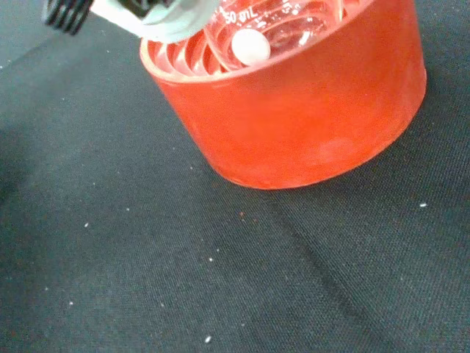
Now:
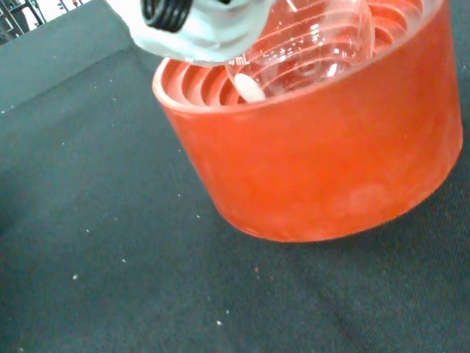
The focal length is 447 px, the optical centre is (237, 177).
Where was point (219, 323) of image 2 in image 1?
[211, 259]
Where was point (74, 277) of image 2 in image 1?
[86, 225]
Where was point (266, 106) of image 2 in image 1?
[242, 74]
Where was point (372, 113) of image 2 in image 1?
[334, 76]
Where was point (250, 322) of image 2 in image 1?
[237, 257]
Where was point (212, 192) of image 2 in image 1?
[201, 146]
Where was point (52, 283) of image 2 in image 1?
[67, 230]
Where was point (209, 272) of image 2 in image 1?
[202, 217]
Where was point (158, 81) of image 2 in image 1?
[145, 48]
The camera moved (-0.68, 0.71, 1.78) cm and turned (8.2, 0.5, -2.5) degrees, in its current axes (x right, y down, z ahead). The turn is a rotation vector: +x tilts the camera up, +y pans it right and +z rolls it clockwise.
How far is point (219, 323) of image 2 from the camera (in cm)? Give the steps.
Same point in image 1: (211, 259)
Lens distortion: small
Without the rotation = (211, 259) rotated by (-8.2, -0.5, 2.5) degrees = (201, 326)
Parallax in x = 201 - 219 = -18 px
Pixels from centre = 201 - 237 = -36 px
Depth = (focal length * move right - pixels from centre * move ahead) / parallax = (447 * (-0.68) - (-36) * 1.78) / (-18) = (-303.96 - (-64.08)) / (-18) = -239.88 / (-18) = 13.3 cm
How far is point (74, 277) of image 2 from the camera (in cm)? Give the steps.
Same point in image 1: (86, 225)
Lens distortion: small
Without the rotation = (86, 225) rotated by (-8.2, -0.5, 2.5) degrees = (74, 284)
Parallax in y = 284 - 277 = 7 px, too small to triangulate
Depth: about 16.6 cm
